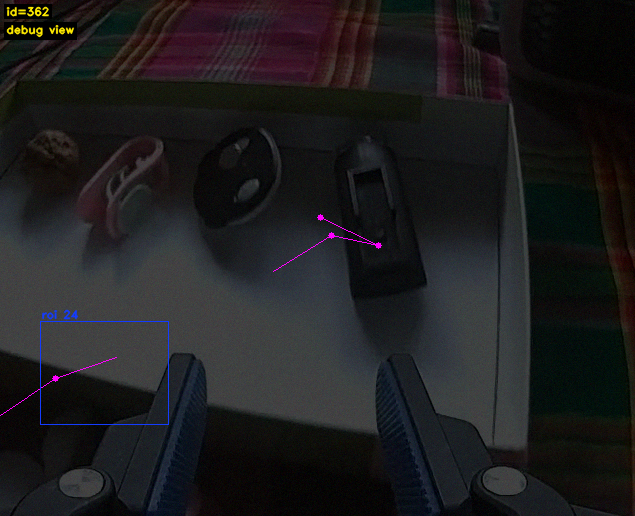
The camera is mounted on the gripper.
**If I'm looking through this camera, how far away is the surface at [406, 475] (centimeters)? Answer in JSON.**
{"answer_cm": 9.2}

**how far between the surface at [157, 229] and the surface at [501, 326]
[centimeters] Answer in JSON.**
{"answer_cm": 14.0}

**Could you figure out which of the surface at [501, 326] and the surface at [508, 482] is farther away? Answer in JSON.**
{"answer": "surface at [501, 326]"}

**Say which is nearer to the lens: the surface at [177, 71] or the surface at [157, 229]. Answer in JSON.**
{"answer": "surface at [157, 229]"}

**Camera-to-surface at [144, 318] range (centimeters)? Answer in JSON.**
{"answer_cm": 20.7}

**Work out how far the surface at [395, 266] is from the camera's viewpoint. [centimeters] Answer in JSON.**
{"answer_cm": 19.5}

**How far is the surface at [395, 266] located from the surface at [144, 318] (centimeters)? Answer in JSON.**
{"answer_cm": 9.2}

